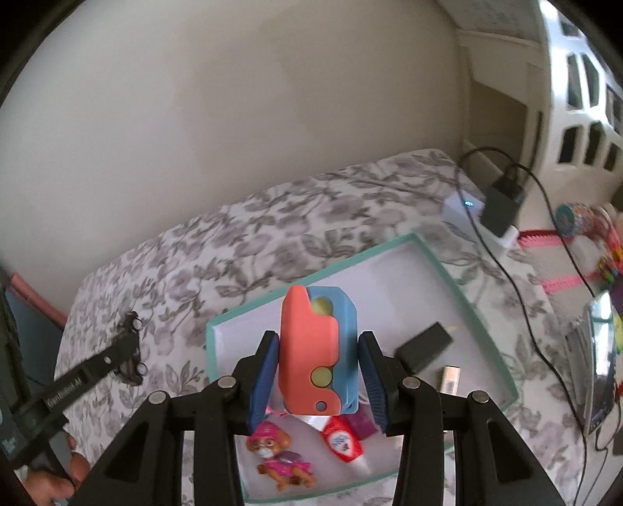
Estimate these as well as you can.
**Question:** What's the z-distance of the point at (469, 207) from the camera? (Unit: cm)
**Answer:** Around 27.4 cm

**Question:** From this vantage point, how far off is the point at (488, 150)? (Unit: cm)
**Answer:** Around 37.0 cm

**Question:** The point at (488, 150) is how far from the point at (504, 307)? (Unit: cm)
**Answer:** Around 38.0 cm

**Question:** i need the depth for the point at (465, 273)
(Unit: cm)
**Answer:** Around 25.8 cm

